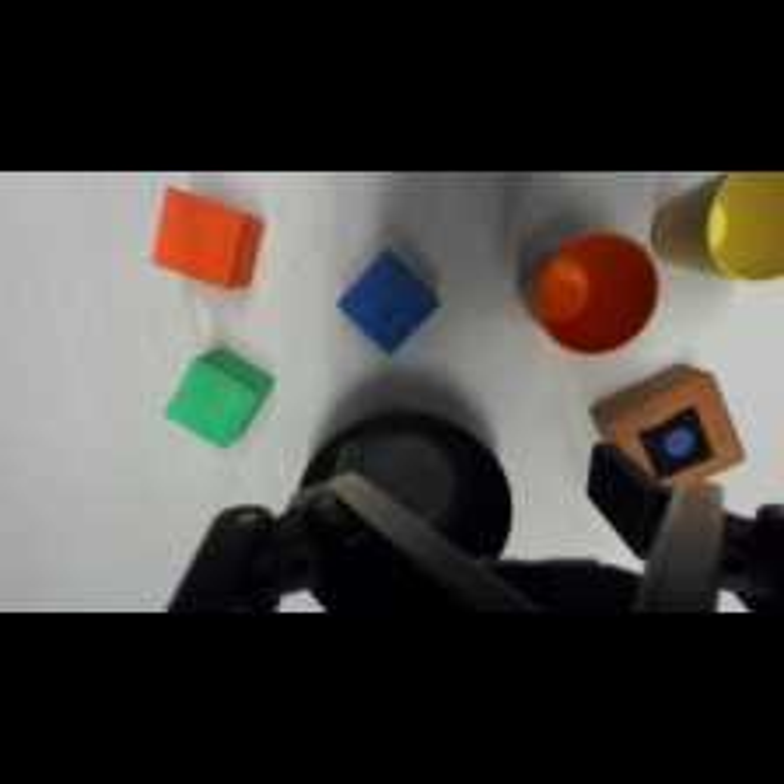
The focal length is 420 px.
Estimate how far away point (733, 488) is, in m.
0.39
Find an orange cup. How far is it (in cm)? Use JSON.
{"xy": [600, 292], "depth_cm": 32.9}
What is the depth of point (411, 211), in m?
0.34
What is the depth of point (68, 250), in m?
0.35
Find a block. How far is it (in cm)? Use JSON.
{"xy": [222, 393], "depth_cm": 33.0}
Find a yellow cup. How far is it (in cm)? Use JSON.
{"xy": [729, 225], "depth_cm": 32.3}
